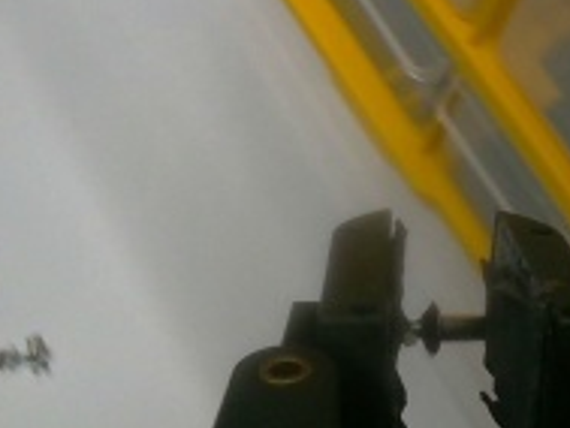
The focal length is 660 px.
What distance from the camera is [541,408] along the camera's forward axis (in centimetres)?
7.2

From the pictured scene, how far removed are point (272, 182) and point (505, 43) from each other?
0.152 m

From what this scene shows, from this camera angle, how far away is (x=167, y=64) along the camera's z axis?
0.342 m

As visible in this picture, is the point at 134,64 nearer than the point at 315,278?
No

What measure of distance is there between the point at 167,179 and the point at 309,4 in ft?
0.355

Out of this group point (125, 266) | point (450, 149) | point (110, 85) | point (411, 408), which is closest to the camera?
point (450, 149)

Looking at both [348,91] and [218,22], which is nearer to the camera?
[348,91]

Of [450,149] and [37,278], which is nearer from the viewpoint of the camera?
[450,149]

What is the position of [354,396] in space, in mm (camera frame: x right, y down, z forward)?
(8, 21, 75)

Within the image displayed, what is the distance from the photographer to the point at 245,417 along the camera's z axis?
0.065m

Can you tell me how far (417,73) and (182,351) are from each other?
162 mm

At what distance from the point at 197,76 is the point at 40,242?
109mm

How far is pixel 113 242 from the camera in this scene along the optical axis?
0.318 metres

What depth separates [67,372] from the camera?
30.3 centimetres

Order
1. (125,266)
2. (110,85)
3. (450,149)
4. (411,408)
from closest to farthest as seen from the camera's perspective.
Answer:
(450,149), (411,408), (125,266), (110,85)

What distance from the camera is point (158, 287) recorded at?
1.021 feet

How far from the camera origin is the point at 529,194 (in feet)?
0.687

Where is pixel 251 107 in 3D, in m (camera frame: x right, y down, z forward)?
(-0.015, -0.053, 0.334)

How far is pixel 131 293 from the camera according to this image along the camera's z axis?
311 mm

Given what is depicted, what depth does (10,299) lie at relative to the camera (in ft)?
1.027

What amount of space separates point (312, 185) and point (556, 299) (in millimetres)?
250

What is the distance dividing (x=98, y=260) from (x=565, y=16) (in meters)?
0.232

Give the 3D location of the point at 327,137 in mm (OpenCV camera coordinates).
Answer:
(22, -38, 328)
